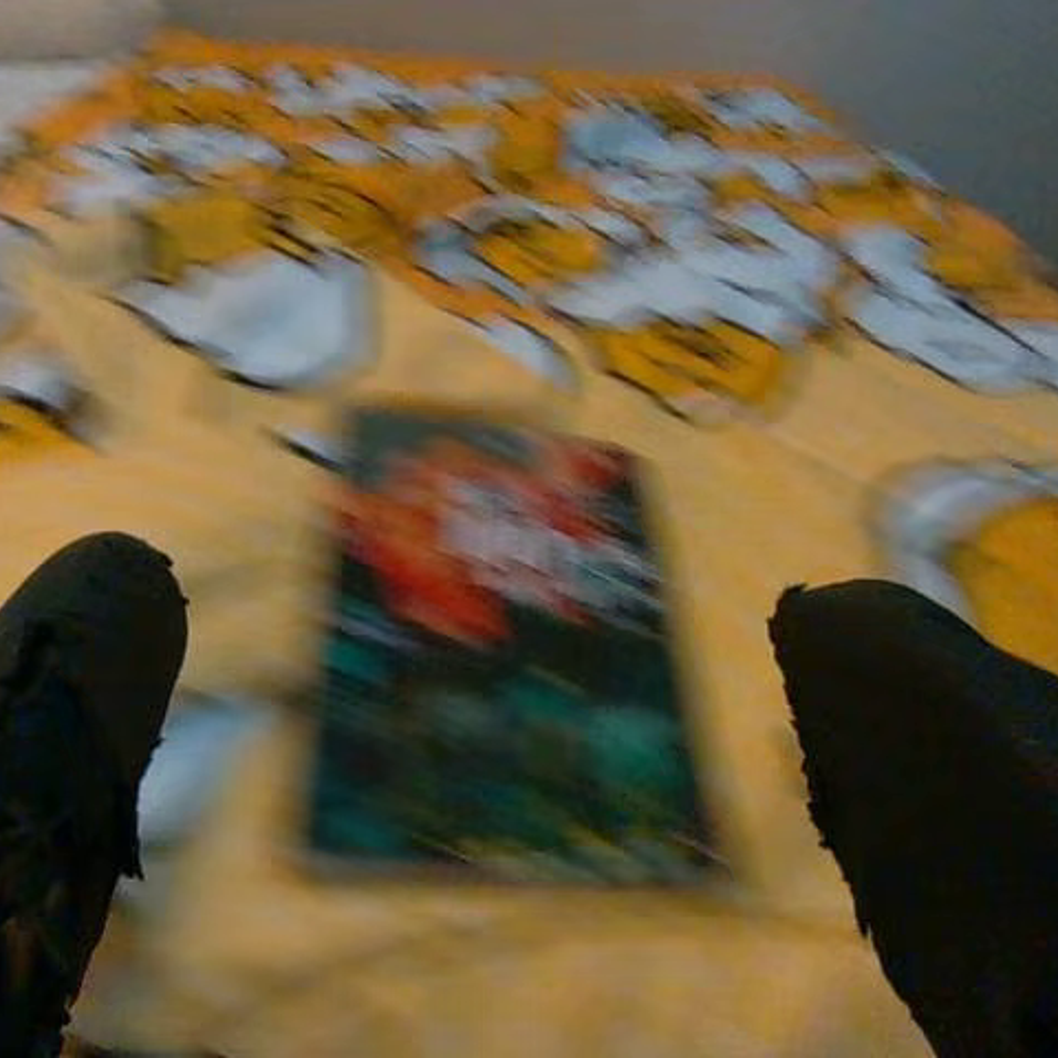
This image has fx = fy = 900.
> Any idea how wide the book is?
Roughly 0.122 meters.
